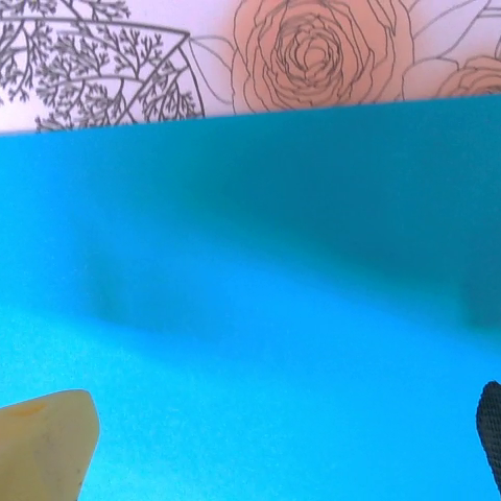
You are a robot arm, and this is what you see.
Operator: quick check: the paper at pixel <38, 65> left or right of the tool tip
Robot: left
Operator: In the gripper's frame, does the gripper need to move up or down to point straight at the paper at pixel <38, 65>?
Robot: up
